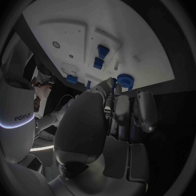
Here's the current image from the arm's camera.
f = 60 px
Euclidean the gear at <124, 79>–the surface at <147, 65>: 7.7 centimeters.
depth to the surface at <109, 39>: 8.2 centimeters.
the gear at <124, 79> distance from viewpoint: 16.9 centimeters.
